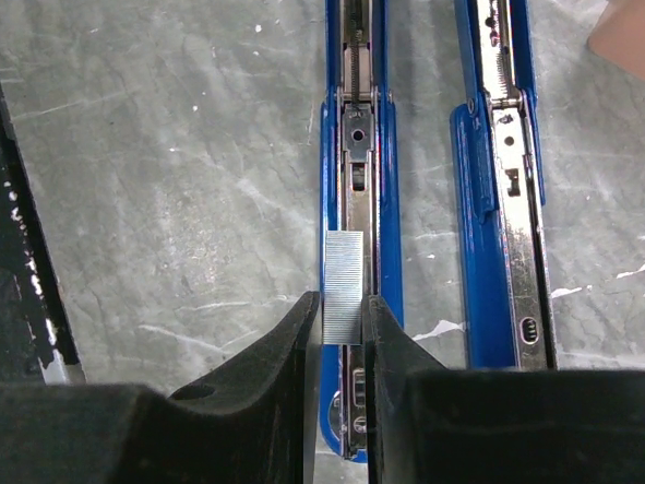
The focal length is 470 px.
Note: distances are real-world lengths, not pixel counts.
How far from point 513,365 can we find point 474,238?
0.052 meters

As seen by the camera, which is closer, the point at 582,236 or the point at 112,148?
the point at 582,236

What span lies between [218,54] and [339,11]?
0.061 m

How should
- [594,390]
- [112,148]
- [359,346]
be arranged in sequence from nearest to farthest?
[594,390], [359,346], [112,148]

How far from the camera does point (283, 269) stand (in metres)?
0.207

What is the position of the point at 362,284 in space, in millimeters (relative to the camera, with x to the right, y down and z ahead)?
(14, 14, 157)

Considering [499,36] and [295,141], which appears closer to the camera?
[499,36]

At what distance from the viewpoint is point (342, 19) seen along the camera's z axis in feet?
0.594

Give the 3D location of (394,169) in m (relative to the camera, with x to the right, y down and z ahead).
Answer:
(0.030, -0.030, 0.195)

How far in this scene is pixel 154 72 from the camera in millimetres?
215

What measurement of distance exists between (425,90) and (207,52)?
3.81 inches

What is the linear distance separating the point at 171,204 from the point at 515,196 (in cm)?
14.4

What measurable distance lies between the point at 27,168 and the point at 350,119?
0.485ft

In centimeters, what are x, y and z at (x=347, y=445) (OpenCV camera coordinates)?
(0.8, 6.4, 14.9)

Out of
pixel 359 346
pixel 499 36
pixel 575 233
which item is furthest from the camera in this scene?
pixel 575 233

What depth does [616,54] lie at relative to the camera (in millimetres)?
187

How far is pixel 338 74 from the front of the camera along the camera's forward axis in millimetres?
180

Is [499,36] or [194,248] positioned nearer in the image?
[499,36]

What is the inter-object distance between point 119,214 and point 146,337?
0.180 ft

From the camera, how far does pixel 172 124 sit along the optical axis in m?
0.214

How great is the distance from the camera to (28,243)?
21.9cm

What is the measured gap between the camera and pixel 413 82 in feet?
0.665

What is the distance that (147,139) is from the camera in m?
0.215
